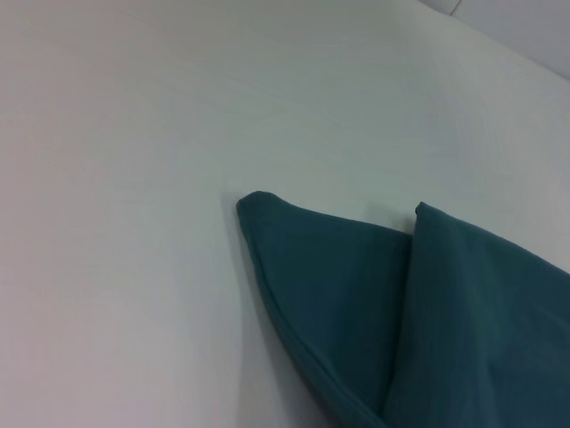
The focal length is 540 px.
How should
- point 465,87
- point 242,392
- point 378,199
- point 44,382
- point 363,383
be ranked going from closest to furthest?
point 44,382, point 242,392, point 363,383, point 378,199, point 465,87

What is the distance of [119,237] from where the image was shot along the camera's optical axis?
0.805 feet

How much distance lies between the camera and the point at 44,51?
1.043ft

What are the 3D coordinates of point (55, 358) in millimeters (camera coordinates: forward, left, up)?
(192, 78, -49)

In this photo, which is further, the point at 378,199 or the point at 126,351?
the point at 378,199

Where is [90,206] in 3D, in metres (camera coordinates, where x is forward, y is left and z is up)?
(0.251, 0.087, 0.005)

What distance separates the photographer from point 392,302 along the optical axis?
30.9cm

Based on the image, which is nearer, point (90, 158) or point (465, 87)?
point (90, 158)

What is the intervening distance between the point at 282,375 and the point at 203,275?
0.06 m

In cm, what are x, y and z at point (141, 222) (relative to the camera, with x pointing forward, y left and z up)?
(25.9, 6.6, -0.2)

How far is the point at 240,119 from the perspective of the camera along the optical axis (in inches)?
14.57

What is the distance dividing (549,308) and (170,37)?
0.34 metres

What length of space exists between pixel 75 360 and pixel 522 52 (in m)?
1.06

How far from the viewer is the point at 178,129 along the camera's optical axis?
32.7 centimetres

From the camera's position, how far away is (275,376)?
0.23 metres

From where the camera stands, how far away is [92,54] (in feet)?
1.11

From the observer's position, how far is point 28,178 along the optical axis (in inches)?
9.62

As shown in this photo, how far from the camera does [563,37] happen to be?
40.80 inches

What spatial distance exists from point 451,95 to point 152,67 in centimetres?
40.4

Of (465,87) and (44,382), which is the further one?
(465,87)

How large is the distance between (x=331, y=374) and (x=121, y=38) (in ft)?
0.86

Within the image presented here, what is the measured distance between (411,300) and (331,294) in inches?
2.14

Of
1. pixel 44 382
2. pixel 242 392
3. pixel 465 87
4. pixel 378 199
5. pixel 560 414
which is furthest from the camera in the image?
pixel 465 87
